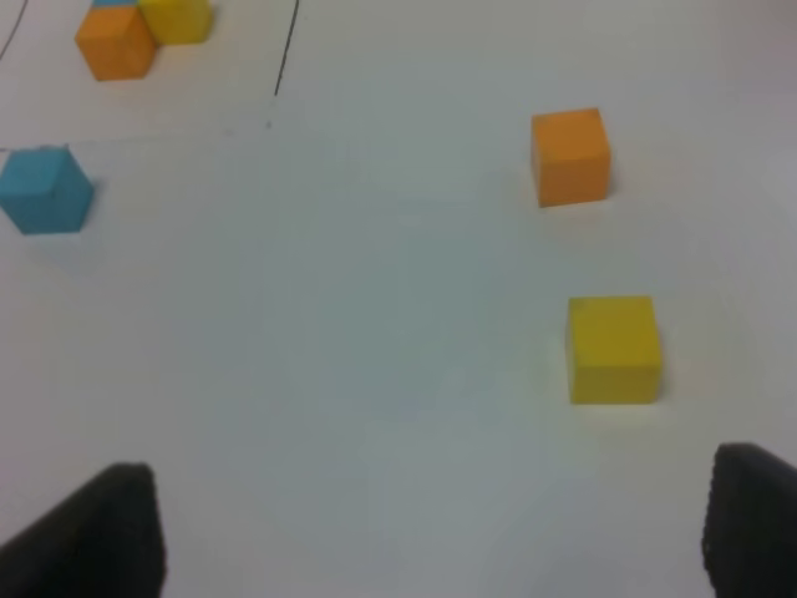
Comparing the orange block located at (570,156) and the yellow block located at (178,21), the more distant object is the yellow block.
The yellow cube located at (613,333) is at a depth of 14 in.
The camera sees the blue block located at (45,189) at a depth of 17 in.
